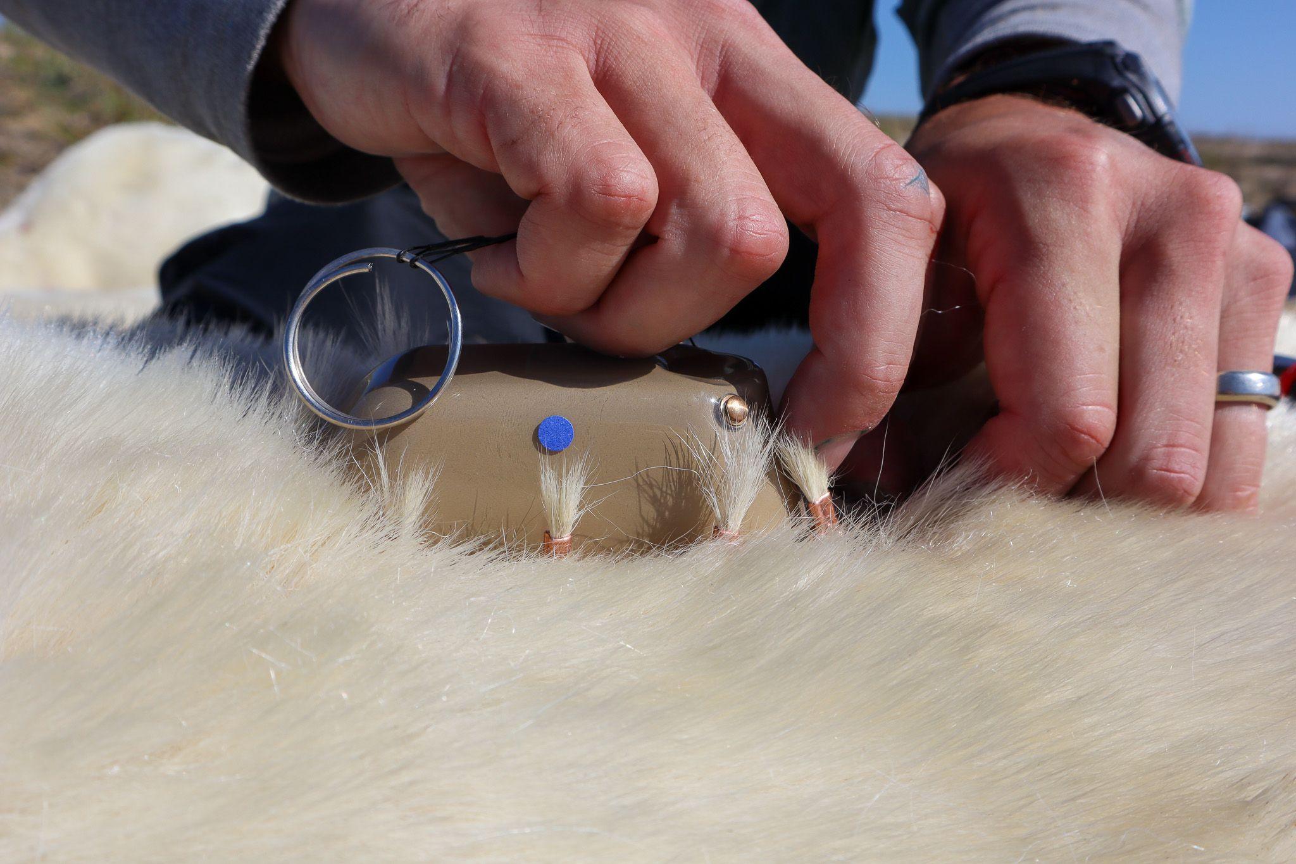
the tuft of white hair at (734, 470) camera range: 23.6 cm
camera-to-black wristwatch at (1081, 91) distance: 33.7 cm
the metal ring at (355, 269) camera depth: 25.3 cm
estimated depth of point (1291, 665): 21.2 cm
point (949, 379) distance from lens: 29.5 cm
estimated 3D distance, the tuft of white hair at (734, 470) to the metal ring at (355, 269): 9.2 cm
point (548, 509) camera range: 23.4 cm
